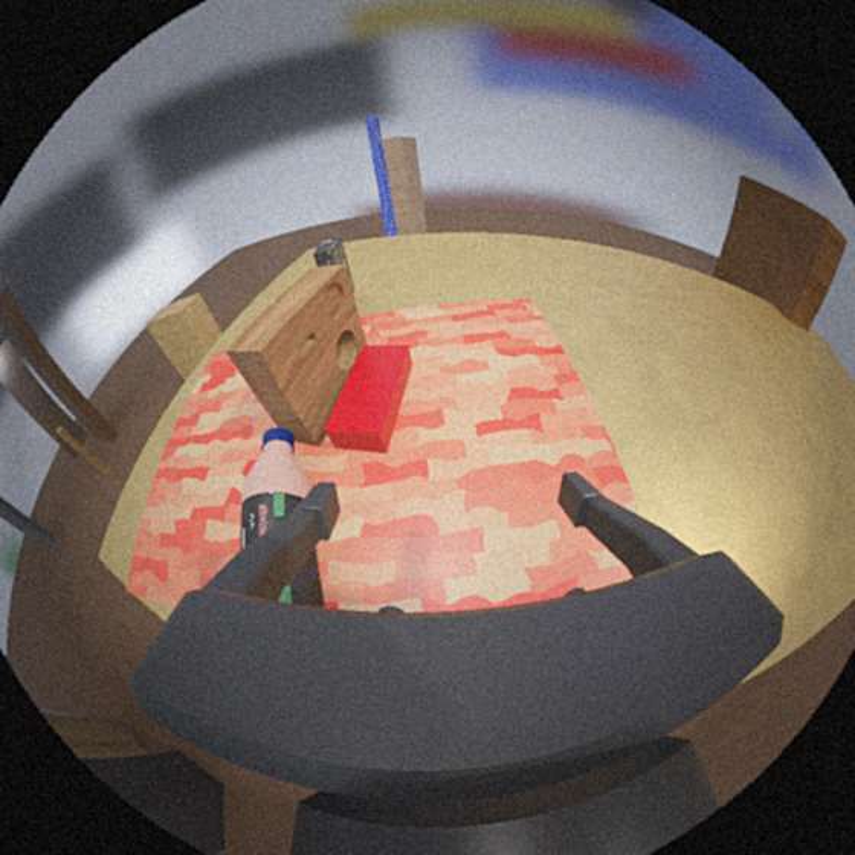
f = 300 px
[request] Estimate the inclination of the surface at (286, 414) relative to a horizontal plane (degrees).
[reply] 90°
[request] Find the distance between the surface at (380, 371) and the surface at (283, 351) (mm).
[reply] 99 mm
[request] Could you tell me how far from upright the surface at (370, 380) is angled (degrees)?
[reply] 90°
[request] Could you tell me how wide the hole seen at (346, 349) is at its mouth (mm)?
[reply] 41 mm
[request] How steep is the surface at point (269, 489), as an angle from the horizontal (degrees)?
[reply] 19°
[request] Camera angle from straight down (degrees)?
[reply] 37°
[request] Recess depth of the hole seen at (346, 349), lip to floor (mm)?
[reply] 19 mm
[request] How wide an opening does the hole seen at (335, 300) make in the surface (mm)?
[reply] 35 mm
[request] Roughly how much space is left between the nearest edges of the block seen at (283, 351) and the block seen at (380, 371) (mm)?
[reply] 6 mm
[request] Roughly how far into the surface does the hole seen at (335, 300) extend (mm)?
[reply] 5 mm
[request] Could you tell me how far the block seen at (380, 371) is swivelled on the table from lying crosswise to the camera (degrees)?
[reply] 81°
